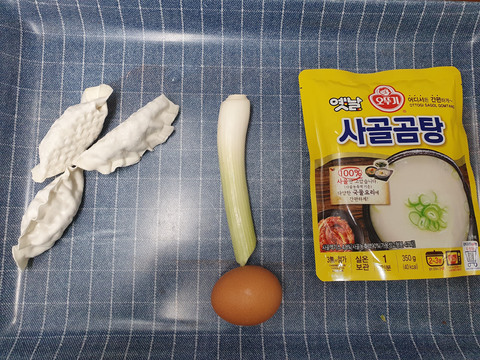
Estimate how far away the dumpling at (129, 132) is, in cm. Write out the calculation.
Edge pixels: (92, 170), (178, 105)
Real size ≈ 9.0 cm
Apparent size = sqrt((178 - 92)^2 + (170 - 105)^2) = 108 px
Focal length ≈ 360 px
Distance from the camera = focal length * real size / apparent size = 360 * 9.0 / 108 = 30.0 cm
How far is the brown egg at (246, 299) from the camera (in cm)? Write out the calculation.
Edge pixels: (210, 295), (282, 295)
Real size ≈ 5.6 cm
Apparent size = 282 - 210 = 72 px
Distance from the camera = focal length * real size / apparent size = 360 * 5.6 / 72 = 28.0 cm
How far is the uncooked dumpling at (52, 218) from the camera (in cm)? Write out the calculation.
Edge pixels: (81, 168), (17, 264)
Real size ≈ 9.3 cm
Apparent size = sqrt((81 - 17)^2 + (264 - 168)^2) = 115 px
Distance from the camera = focal length * real size / apparent size = 360 * 9.3 / 115 = 29.1 cm
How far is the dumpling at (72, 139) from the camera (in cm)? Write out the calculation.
Edge pixels: (112, 89), (32, 176)
Real size ≈ 9.9 cm
Apparent size = sqrt((112 - 32)^2 + (176 - 89)^2) = 118 px
Distance from the camera = focal length * real size / apparent size = 360 * 9.9 / 118 = 30.2 cm
